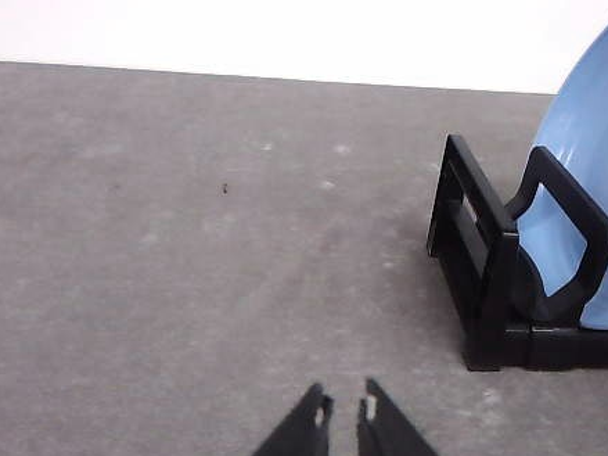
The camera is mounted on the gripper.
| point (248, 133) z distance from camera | 0.574 m. |
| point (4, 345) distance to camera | 0.313 m. |
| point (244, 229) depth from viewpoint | 0.424 m. |
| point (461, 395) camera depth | 0.295 m. |
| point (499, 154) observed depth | 0.568 m. |
